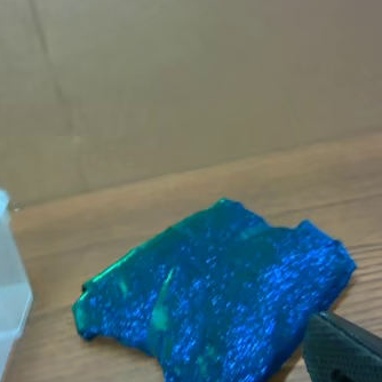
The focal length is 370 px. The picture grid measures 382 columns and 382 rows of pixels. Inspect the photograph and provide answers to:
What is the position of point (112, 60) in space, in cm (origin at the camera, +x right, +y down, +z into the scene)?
(-11.9, -19.7, 54.8)

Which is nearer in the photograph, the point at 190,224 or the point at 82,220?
the point at 190,224

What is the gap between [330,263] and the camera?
13.76 inches

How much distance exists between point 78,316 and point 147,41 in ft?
1.305

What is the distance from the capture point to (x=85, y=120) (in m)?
0.582

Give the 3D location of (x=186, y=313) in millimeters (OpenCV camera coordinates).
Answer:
(-5, 105, 320)

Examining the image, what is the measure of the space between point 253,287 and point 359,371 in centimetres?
25.2

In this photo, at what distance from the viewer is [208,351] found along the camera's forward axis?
289 millimetres

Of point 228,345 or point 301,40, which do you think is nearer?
point 228,345

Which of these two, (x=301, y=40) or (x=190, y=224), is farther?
(x=301, y=40)

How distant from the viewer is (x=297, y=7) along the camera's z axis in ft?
1.847

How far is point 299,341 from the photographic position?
12.11 inches

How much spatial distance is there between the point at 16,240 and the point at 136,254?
0.824 feet

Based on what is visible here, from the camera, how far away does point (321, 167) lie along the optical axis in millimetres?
585

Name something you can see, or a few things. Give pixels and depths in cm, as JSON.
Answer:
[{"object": "sparkly blue-green cloth", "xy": [227, 288], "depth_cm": 33.2}]

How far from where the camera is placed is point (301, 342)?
0.310m

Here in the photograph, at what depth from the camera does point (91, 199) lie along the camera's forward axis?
60.7 centimetres

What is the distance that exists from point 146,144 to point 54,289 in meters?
0.287
